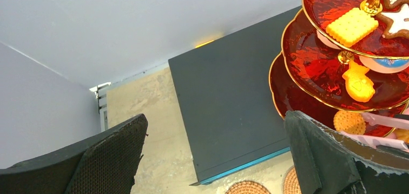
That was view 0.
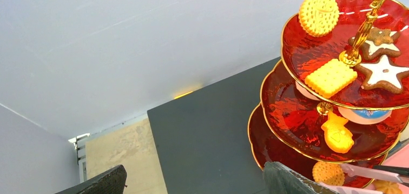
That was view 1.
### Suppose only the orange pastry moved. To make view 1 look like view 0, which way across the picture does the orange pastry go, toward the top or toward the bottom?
Toward the top.

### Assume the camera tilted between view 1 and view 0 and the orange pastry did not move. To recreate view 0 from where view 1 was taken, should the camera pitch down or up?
Down.

